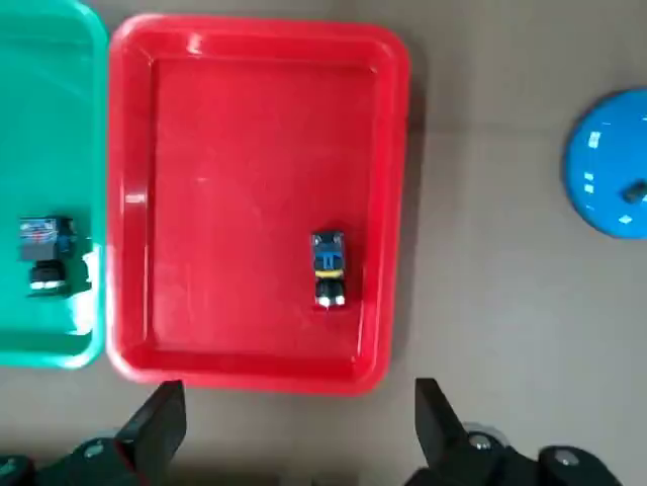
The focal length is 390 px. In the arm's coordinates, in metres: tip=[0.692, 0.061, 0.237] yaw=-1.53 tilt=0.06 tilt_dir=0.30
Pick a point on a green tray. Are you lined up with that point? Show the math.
Green tray: at (53, 39)
Where the gripper would land: (319, 291)
Offset right in the image ≈ -0.249 m
Offset up in the image ≈ 0.235 m
Image right, in the arm's axes = (cos(yaw), sin(yaw)) = (cos(-1.53), sin(-1.53)) = (0.041, -0.999)
Image up, in the arm's axes = (-sin(yaw), cos(yaw)) = (0.999, 0.041)
Move = offset right · image right + offset up · image up = -0.249 · (0.041, -0.999) + 0.235 · (0.999, 0.041) = (0.225, 0.258) m
Target = tip + move = (0.692, 0.061) + (0.225, 0.258) = (0.917, 0.319) m
Length of the move = √(0.225² + 0.258²) = 0.342 m
Lined up (within 0.02 m)? 0.342 ≥ 0.02, so no
